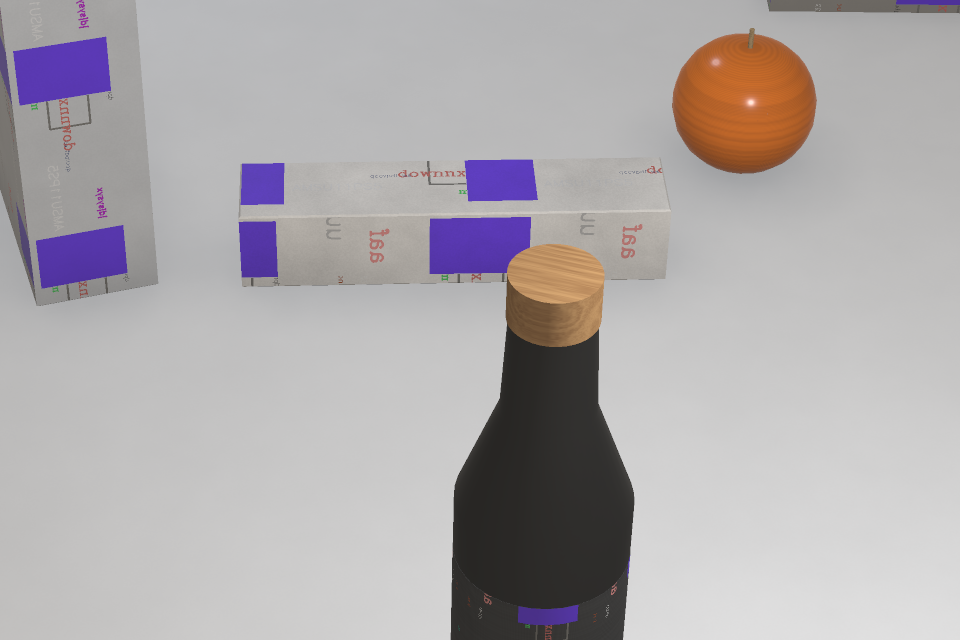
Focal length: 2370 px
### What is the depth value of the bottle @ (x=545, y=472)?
75.3 cm.

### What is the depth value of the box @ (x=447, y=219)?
107.4 cm.

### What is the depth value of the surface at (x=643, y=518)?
97.8 cm.

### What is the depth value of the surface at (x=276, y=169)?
109.6 cm.

